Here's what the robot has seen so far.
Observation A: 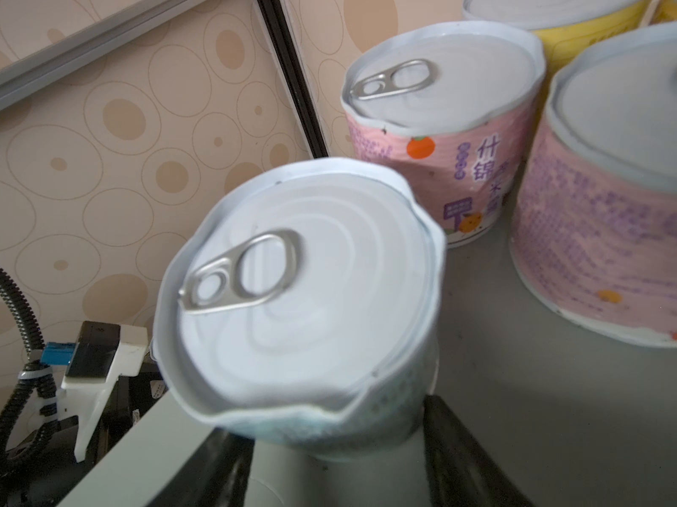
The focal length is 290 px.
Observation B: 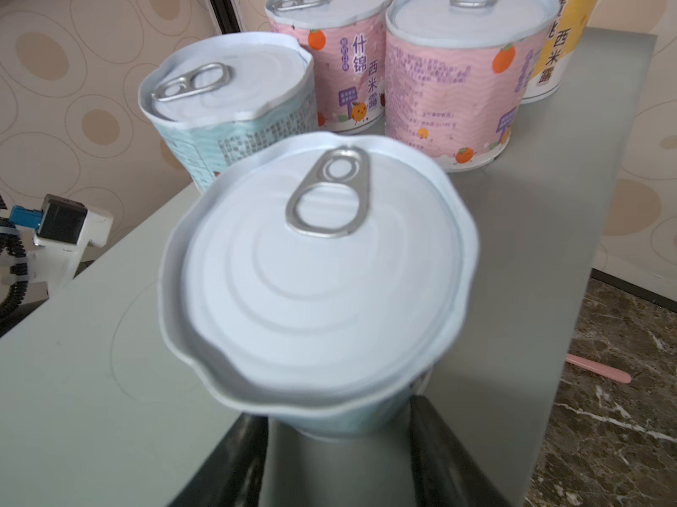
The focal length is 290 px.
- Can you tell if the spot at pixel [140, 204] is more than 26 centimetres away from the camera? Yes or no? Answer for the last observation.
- yes
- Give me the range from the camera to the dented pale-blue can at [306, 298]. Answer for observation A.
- 7.0 centimetres
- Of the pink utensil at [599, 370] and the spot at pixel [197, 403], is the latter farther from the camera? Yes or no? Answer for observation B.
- no
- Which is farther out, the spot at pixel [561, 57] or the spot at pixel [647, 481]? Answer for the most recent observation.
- the spot at pixel [647, 481]
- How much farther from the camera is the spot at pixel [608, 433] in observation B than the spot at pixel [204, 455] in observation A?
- 30.4 centimetres
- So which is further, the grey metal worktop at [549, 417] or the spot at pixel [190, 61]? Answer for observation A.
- the spot at pixel [190, 61]
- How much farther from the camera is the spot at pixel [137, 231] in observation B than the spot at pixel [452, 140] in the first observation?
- 7.2 centimetres
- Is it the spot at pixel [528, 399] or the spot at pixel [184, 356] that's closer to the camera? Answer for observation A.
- the spot at pixel [184, 356]
